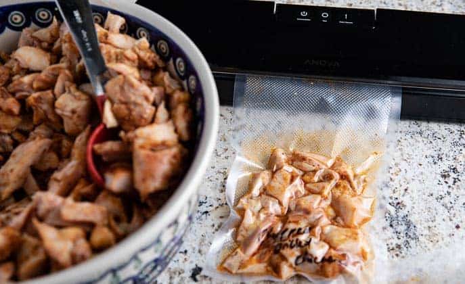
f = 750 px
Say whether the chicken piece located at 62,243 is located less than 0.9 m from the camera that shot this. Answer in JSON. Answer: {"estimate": true}
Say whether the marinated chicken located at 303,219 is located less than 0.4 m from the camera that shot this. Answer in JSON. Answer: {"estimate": false}
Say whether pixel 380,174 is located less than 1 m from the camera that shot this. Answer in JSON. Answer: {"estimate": true}
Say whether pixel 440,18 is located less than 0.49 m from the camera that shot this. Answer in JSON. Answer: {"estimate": false}
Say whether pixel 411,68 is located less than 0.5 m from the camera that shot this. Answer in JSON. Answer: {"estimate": false}
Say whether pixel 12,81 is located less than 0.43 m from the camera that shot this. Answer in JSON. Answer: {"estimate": false}
